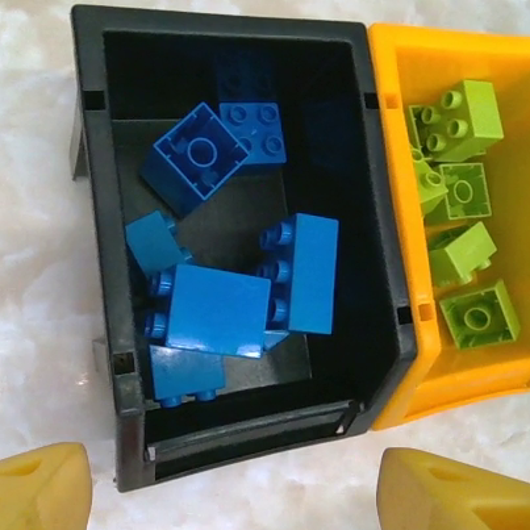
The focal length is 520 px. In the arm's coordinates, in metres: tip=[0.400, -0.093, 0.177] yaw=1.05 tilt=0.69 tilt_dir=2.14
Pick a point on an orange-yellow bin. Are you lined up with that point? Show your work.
Orange-yellow bin: pixel (475, 49)
Spot straight below the gripper: (143, 420)
Error right in the picture ≈ 0.146 m
Error up in the picture ≈ 0.161 m
Picture right, in the arm's axes = (cos(yaw), sin(yaw)) = (cos(1.05), sin(1.05)) = (0.498, 0.867)
Picture up, in the arm's axes = (-sin(yaw), cos(yaw)) = (-0.867, 0.498)
Move = error right × picture right + error up × picture up = 0.146 × (0.498, 0.867) + 0.161 × (-0.867, 0.498) = (-0.067, 0.207) m
New position = tip + move = (0.400, -0.093) + (-0.067, 0.207) = (0.333, 0.114) m
Distance to move = √((-0.067)² + 0.207²) = 0.218 m
Lined up (within 0.02 m)? 0.218 ≥ 0.02, so no
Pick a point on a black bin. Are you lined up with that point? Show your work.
Black bin: pixel (215, 20)
Spot straight below the gripper: (143, 420)
Error right in the picture ≈ 0.022 m
Error up in the picture ≈ 0.147 m
Picture right, in the arm's axes = (cos(yaw), sin(yaw)) = (cos(1.05), sin(1.05)) = (0.498, 0.867)
Picture up, in the arm's axes = (-sin(yaw), cos(yaw)) = (-0.867, 0.498)
Move = error right × picture right + error up × picture up = 0.022 × (0.498, 0.867) + 0.147 × (-0.867, 0.498) = (-0.116, 0.092) m
New position = tip + move = (0.400, -0.093) + (-0.116, 0.092) = (0.284, -0.001) m
Distance to move = √((-0.116)² + 0.092²) = 0.148 m
Lined up (within 0.02 m)? 0.148 ≥ 0.02, so no
